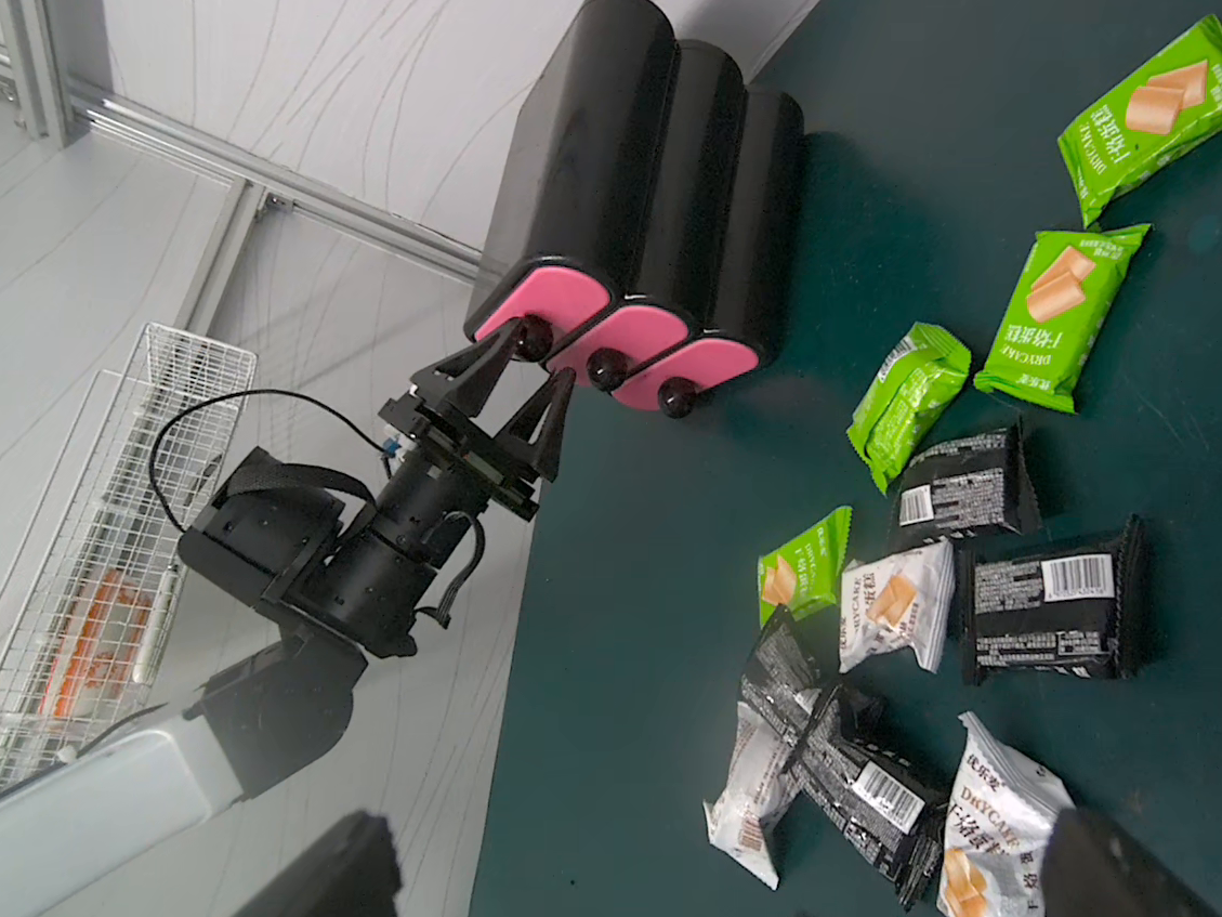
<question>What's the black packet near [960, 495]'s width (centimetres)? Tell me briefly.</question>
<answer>The black packet near [960, 495] is roughly 4.2 cm across.</answer>
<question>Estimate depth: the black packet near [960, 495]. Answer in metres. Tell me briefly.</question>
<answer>The black packet near [960, 495] sits 0.326 m from the camera.</answer>
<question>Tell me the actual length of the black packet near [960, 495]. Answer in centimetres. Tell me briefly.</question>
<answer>The longest visible dimension of the black packet near [960, 495] is 6.4 cm.</answer>
